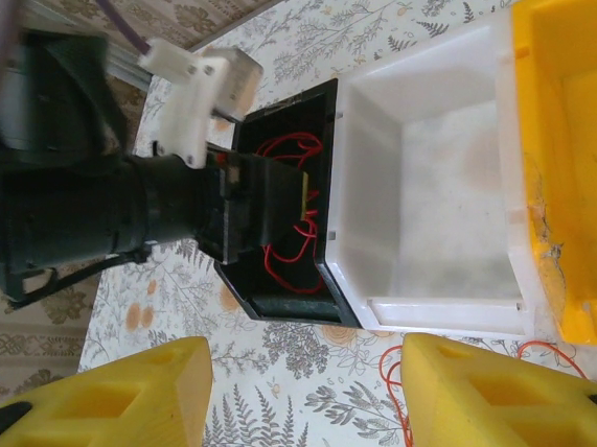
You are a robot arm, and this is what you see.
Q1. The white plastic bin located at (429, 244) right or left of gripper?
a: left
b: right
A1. b: right

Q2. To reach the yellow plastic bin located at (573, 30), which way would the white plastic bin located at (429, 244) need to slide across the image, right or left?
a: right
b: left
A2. a: right

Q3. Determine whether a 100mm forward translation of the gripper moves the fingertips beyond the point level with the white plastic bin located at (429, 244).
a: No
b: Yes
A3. a: No

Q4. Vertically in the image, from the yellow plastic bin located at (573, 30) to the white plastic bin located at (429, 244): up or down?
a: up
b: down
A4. b: down

